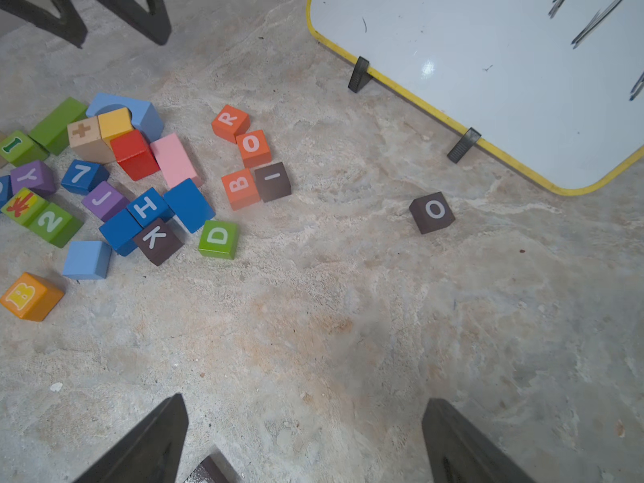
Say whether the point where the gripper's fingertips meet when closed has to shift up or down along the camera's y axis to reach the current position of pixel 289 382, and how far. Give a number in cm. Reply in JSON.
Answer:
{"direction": "down", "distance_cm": 5.4}

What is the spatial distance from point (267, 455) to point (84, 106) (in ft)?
1.276

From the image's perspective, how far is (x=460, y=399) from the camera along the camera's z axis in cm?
22.2

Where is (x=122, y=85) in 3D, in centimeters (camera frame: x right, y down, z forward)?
(-25.3, -18.3, 33.4)

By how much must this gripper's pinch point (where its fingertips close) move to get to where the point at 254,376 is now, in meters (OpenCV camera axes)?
(-0.051, 0.050, 0.126)

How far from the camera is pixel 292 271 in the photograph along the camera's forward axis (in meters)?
0.255

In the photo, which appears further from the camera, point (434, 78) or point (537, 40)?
point (434, 78)

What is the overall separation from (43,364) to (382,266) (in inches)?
12.16

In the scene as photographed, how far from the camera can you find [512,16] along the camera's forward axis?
0.822ft

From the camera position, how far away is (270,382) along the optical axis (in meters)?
0.217

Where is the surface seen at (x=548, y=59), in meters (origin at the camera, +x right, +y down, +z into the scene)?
(0.188, -0.141, 0.249)

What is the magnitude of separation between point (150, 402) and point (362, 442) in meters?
0.173

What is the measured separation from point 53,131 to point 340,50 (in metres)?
0.332

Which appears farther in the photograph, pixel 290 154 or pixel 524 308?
pixel 290 154

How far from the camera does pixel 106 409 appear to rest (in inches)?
7.89

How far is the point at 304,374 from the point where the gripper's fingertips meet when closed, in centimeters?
13.8

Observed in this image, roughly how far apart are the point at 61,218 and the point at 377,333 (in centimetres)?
31.3

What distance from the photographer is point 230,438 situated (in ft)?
0.654

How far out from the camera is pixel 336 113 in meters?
0.333

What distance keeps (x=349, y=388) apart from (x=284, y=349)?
0.200 feet

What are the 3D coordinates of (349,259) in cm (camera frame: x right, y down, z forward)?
(2.5, 1.8, 26.4)

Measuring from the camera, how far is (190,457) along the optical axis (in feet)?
0.631

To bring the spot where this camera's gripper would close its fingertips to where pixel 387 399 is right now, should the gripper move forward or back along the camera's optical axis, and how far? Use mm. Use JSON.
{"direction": "forward", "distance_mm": 126}

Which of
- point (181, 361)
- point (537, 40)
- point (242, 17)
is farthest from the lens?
point (242, 17)

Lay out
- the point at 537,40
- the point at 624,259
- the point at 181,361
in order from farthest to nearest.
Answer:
the point at 624,259 > the point at 537,40 > the point at 181,361

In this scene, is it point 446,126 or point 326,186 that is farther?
point 446,126

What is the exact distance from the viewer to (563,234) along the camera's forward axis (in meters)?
0.288
